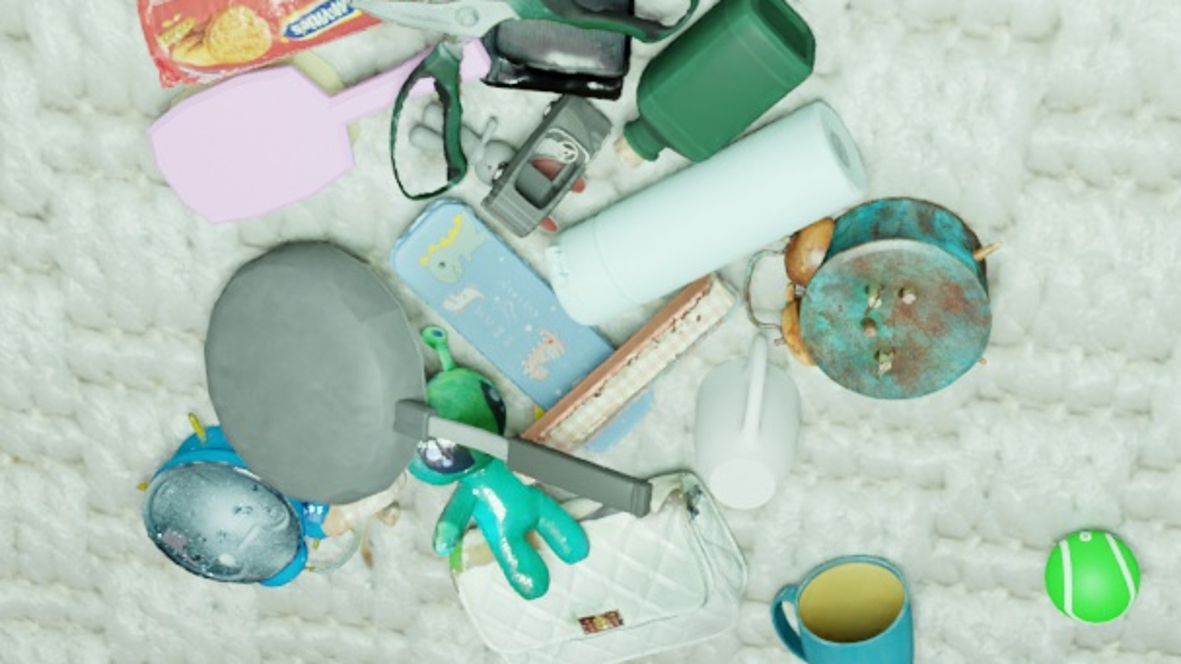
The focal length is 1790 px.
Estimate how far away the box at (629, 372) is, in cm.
115.4
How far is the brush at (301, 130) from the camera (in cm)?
109.4
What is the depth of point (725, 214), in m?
1.073
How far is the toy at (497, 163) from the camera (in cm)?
111.5
